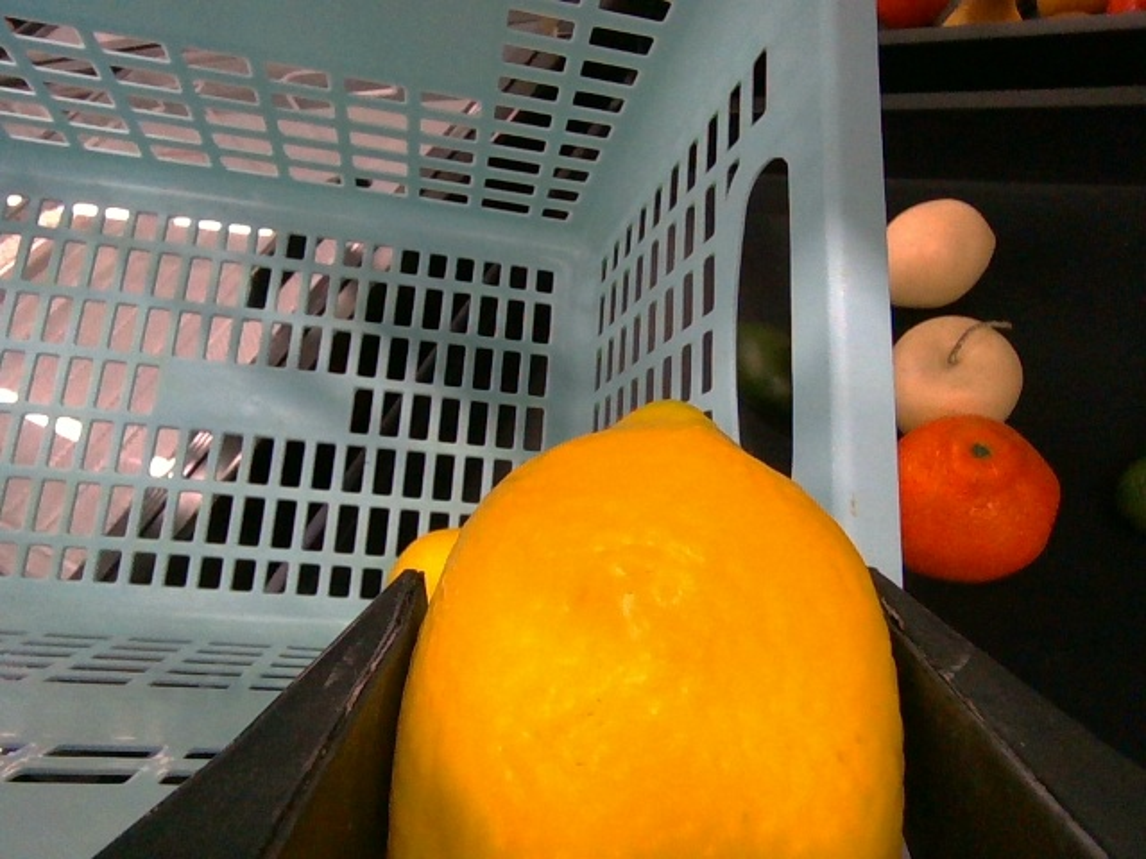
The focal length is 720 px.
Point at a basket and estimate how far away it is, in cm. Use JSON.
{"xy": [348, 255], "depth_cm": 34.0}
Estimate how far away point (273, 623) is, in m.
0.300
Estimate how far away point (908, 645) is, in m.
0.077
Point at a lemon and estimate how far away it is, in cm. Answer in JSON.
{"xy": [654, 670], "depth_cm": 6.5}
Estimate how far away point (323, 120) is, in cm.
28.9
